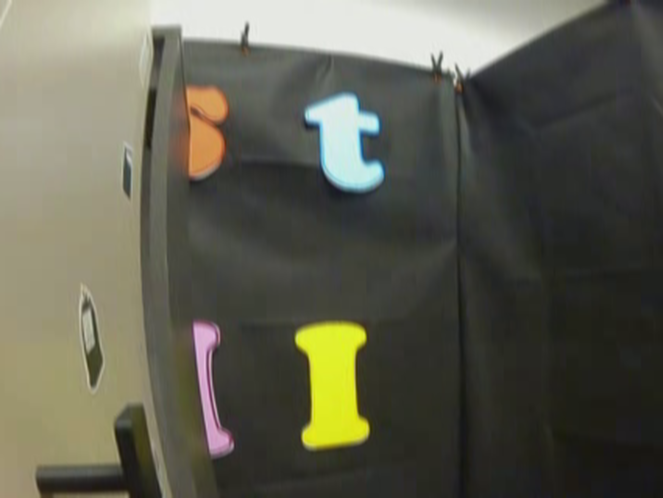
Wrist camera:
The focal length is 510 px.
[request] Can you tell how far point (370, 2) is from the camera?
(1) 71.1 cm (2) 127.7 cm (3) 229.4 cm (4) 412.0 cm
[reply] 2
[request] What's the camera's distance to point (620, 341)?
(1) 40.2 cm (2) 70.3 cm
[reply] 2
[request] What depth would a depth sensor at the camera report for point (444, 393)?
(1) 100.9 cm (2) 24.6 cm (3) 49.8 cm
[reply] 1
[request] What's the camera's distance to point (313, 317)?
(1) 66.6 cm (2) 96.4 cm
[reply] 2
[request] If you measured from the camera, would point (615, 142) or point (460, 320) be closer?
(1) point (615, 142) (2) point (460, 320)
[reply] 1
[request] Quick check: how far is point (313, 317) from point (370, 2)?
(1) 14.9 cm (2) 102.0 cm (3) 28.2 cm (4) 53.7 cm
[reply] 2
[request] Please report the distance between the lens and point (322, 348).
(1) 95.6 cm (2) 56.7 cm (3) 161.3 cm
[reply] 1
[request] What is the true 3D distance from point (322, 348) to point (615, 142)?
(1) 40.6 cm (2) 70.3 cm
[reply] 2
